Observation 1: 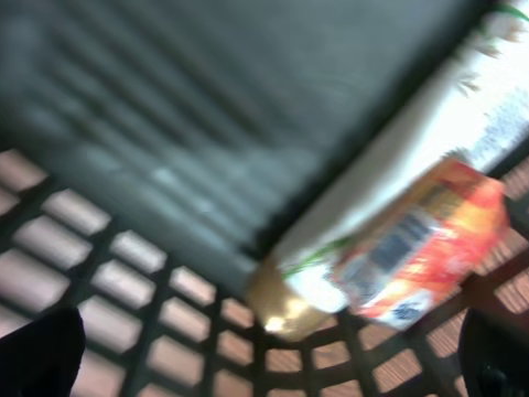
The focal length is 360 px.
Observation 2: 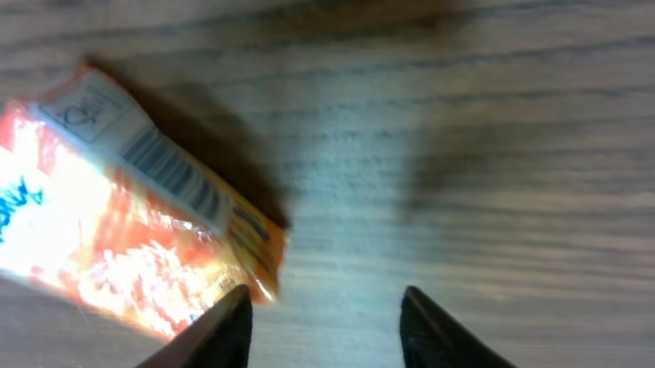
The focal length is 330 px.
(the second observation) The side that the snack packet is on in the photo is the left.
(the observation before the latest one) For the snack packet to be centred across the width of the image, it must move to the left.
